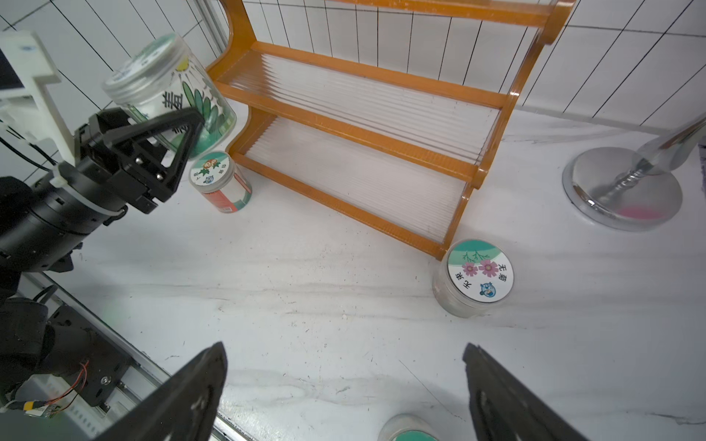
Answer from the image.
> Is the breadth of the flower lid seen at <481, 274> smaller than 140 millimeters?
yes
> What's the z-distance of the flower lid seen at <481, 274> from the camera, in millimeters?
305
